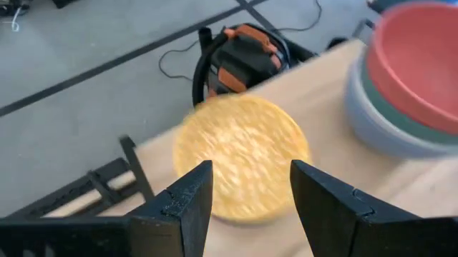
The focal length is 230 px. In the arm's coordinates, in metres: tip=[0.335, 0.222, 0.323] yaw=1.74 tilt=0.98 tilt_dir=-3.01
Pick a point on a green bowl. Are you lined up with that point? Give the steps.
Green bowl: pixel (417, 129)
Where the gripper would land if it went straight down: (234, 242)
Gap right in the picture ≈ 0.168 m
Gap up in the picture ≈ 0.078 m
Picture right, in the arm's axes = (cos(yaw), sin(yaw)) = (cos(1.74), sin(1.74)) = (-0.168, 0.986)
Picture up, in the arm's axes = (-sin(yaw), cos(yaw)) = (-0.986, -0.168)
Move = gap right · picture right + gap up · picture up = 0.168 · (-0.168, 0.986) + 0.078 · (-0.986, -0.168) = (-0.105, 0.153) m
Target = tip + move = (0.335, 0.222) + (-0.105, 0.153) = (0.230, 0.375) m
Length of the move = √((-0.105)² + 0.153²) = 0.186 m
Lined up (within 0.02 m)? 0.186 ≥ 0.02, so no
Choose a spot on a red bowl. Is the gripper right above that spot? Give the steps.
Red bowl: pixel (412, 53)
Where the gripper would land if it went straight down: (234, 242)
Gap right in the picture ≈ 0.202 m
Gap up in the picture ≈ 0.179 m
Picture right, in the arm's axes = (cos(yaw), sin(yaw)) = (cos(1.74), sin(1.74)) = (-0.168, 0.986)
Picture up, in the arm's axes = (-sin(yaw), cos(yaw)) = (-0.986, -0.168)
Move = gap right · picture right + gap up · picture up = 0.202 · (-0.168, 0.986) + 0.179 · (-0.986, -0.168) = (-0.210, 0.169) m
Target = tip + move = (0.335, 0.222) + (-0.210, 0.169) = (0.125, 0.391) m
Length of the move = √((-0.210)² + 0.169²) = 0.270 m
Lined up (within 0.02 m)? 0.270 ≥ 0.02, so no
